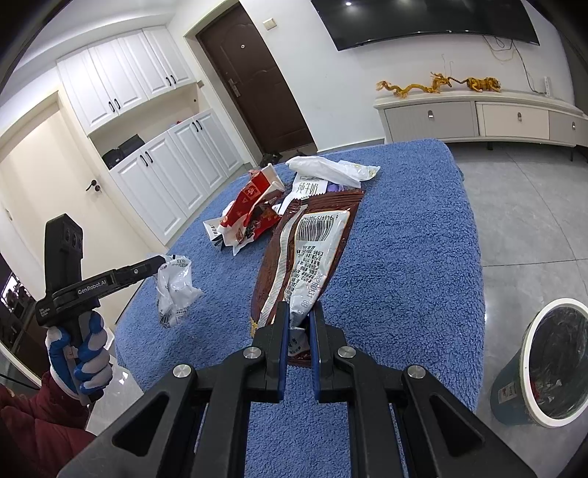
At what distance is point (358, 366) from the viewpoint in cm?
7.0

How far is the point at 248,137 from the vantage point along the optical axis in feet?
8.07

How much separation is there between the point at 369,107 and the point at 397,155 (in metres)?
1.31

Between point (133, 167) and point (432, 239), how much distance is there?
2080 mm

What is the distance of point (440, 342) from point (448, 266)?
3.04 inches

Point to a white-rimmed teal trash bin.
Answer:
[544,364]

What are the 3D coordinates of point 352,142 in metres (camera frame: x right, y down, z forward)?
(0.426, -0.845, 1.606)

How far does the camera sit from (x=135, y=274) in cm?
20.1

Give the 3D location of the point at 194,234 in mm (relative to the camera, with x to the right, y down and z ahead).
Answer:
(-249, -38, 499)

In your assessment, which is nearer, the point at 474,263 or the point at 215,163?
the point at 474,263

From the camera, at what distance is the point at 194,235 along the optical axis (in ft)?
1.62

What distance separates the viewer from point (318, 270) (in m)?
0.12

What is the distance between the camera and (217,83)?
6.449 feet

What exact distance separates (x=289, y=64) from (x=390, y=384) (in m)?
1.86

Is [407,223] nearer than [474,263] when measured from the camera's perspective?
No

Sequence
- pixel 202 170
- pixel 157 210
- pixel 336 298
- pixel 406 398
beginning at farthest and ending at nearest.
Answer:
pixel 202 170 → pixel 157 210 → pixel 336 298 → pixel 406 398

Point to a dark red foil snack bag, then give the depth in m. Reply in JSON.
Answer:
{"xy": [312, 250], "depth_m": 0.124}

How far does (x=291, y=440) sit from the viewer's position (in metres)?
0.13

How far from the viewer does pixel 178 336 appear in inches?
10.64
